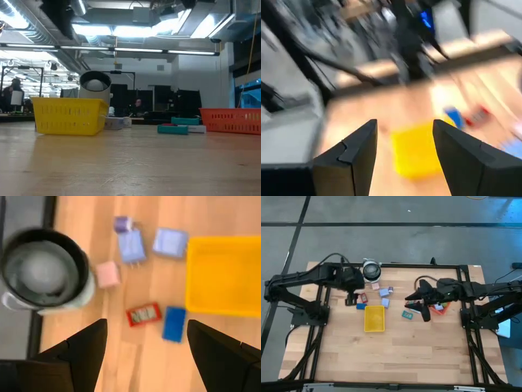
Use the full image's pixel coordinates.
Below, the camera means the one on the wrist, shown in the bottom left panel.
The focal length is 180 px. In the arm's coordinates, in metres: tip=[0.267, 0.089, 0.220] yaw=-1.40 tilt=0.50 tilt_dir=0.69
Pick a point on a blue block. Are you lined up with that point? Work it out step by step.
Blue block: at (175, 324)
Going straight down, the gripper lands at: (168, 315)
Offset right in the image ~ 0.012 m
Offset up in the image ~ -0.014 m
Image right, in the arm's axes = (cos(yaw), sin(yaw)) = (cos(-1.40), sin(-1.40)) = (0.170, -0.985)
Image up, in the arm's axes = (-sin(yaw), cos(yaw)) = (0.985, 0.170)
Move = offset right * image right + offset up * image up = 0.012 * (0.170, -0.985) + (-0.014) * (0.985, 0.170) = (-0.012, -0.014) m
New position = tip + move = (0.267, 0.089) + (-0.012, -0.014) = (0.255, 0.075) m
Distance to move = sqrt((-0.012)**2 + (-0.014)**2) = 0.018 m
Lined up (within 0.02 m)? 0.018 < 0.02, so yes
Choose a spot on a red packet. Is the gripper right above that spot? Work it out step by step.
Red packet: at (142, 314)
Going straight down, the gripper lands at: (168, 315)
Offset right in the image ~ -0.048 m
Offset up in the image ~ 0.003 m
Image right, in the arm's axes = (cos(yaw), sin(yaw)) = (cos(-1.40), sin(-1.40)) = (0.170, -0.985)
Image up, in the arm's axes = (-sin(yaw), cos(yaw)) = (0.985, 0.170)
Move = offset right * image right + offset up * image up = -0.048 * (0.170, -0.985) + 0.003 * (0.985, 0.170) = (-0.005, 0.048) m
New position = tip + move = (0.267, 0.089) + (-0.005, 0.048) = (0.262, 0.137) m
Distance to move = sqrt((-0.005)**2 + 0.048**2) = 0.048 m
Lined up (within 0.02 m)? 0.048 >= 0.02, so no
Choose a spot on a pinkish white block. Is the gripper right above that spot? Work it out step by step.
Pinkish white block: at (107, 274)
Going straight down, the gripper lands at: (168, 315)
Offset right in the image ~ -0.113 m
Offset up in the image ~ 0.081 m
Image right, in the arm's axes = (cos(yaw), sin(yaw)) = (cos(-1.40), sin(-1.40)) = (0.170, -0.985)
Image up, in the arm's axes = (-sin(yaw), cos(yaw)) = (0.985, 0.170)
Move = offset right * image right + offset up * image up = -0.113 * (0.170, -0.985) + 0.081 * (0.985, 0.170) = (0.061, 0.125) m
New position = tip + move = (0.267, 0.089) + (0.061, 0.125) = (0.328, 0.214) m
Distance to move = sqrt(0.061**2 + 0.125**2) = 0.139 m
Lined up (within 0.02 m)? 0.139 >= 0.02, so no
